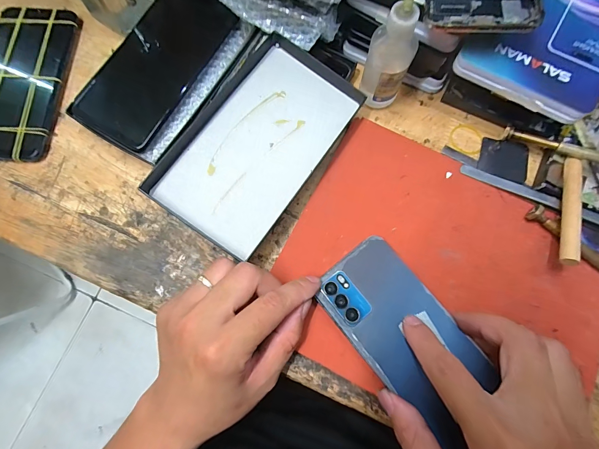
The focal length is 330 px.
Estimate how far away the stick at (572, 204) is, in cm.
25.2
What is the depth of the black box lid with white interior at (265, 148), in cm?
27.1
